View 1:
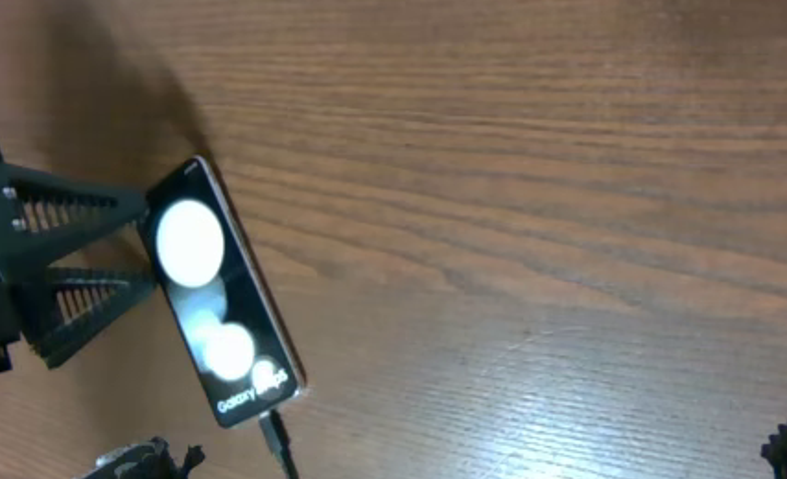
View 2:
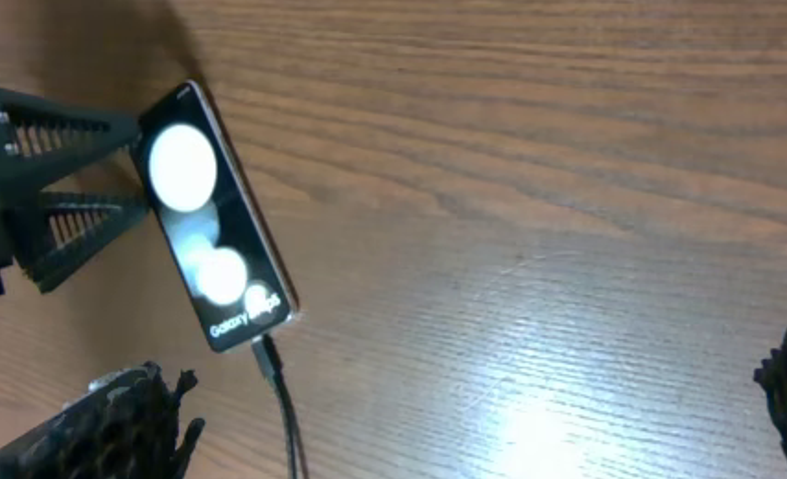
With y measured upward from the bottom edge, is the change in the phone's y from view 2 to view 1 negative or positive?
negative

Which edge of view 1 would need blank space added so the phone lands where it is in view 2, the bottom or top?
bottom

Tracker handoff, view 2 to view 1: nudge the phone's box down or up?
down

